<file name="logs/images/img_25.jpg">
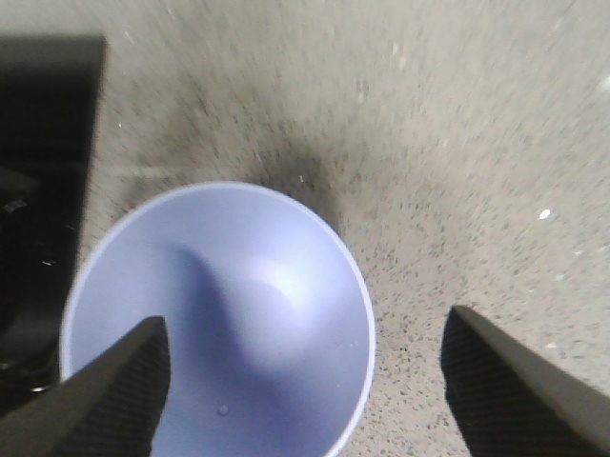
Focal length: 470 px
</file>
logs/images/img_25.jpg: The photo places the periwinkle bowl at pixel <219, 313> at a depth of 281 mm.
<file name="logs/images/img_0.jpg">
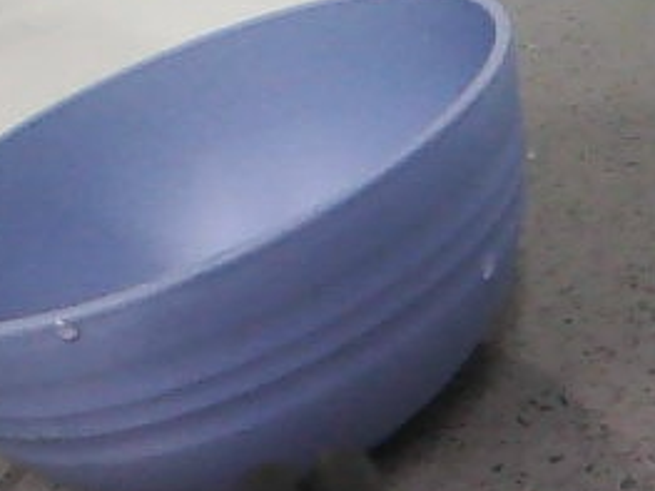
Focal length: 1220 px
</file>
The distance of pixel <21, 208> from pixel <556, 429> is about 155 mm.
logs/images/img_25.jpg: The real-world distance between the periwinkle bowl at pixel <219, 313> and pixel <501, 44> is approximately 254 mm.
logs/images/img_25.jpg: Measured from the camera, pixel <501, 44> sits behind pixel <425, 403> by 44 mm.
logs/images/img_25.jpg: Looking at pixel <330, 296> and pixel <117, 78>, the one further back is pixel <117, 78>.
